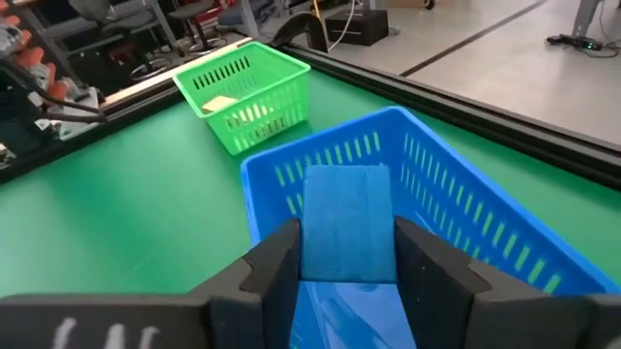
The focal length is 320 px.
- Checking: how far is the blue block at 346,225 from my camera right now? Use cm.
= 9.9
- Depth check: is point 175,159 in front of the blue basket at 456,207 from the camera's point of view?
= no
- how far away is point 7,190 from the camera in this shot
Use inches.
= 14.6
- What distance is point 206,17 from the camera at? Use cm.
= 320.3
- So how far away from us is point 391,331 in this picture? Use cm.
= 15.6
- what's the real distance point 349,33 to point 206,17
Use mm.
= 1522
